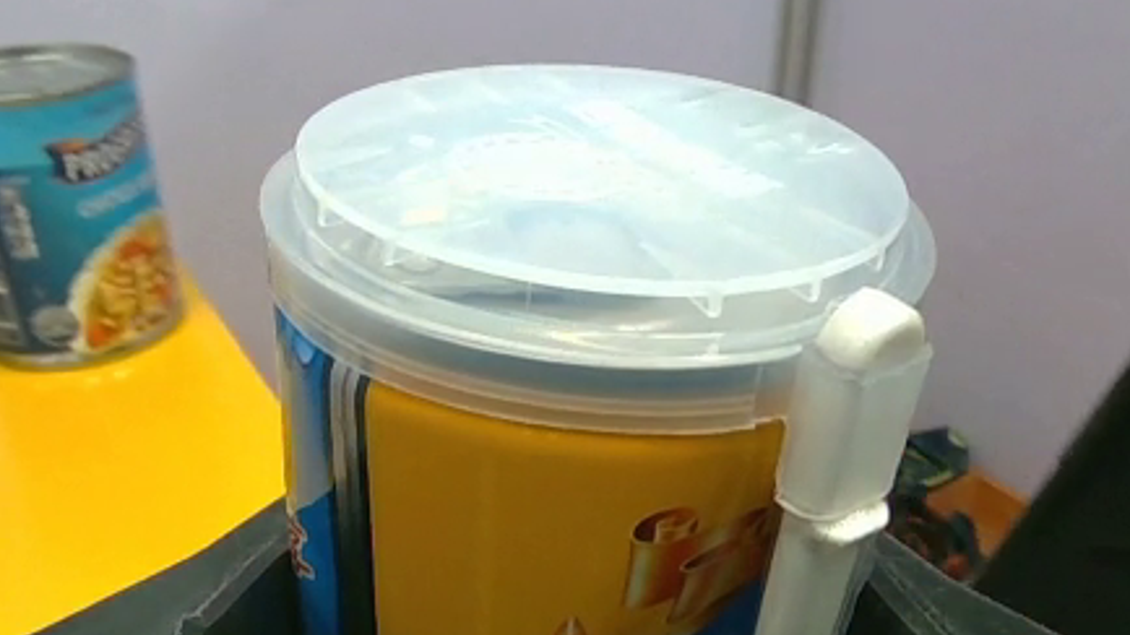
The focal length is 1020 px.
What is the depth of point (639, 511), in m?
0.085
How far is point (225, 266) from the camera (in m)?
0.719
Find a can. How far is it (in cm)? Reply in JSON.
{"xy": [32, 144], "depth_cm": 37.2}
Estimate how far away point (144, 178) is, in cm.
41.5
